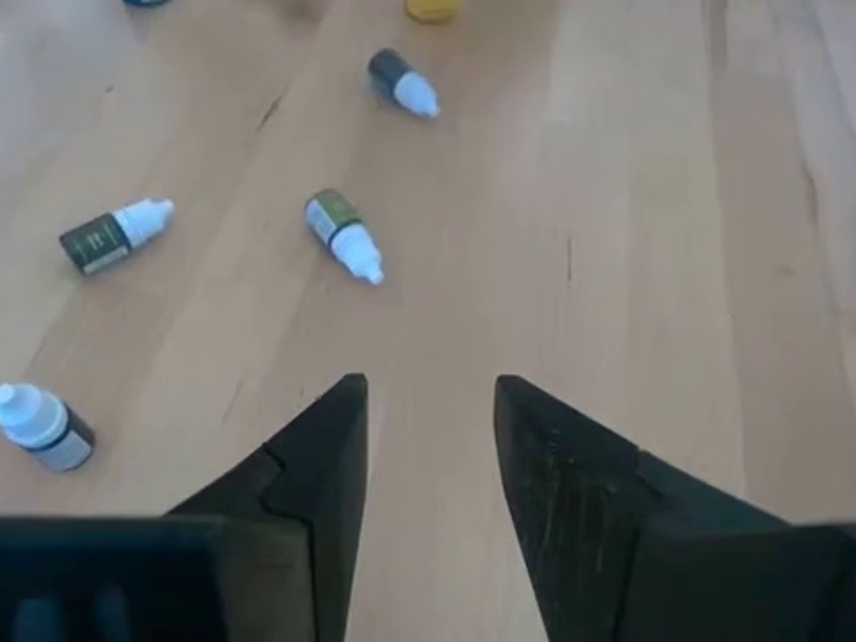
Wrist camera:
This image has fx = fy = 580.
Suppose the image is a map with north at the top. Is the bottle at (102,239) north of the white cap at (416,95)?
no
From which side of the photo should a sideways-moving cover start so that the white cap at (416,95) stays visible longer than the bottle at (102,239), left or right?
left
Suppose the picture were reflected as in a mirror. Where would the bottle at (102,239) sit relative to the gripper, left or right?
right
Reading the image line by line, starting at the top like a page of text, which of the bottle at (102,239) or the white cap at (416,95) comes later?
the bottle
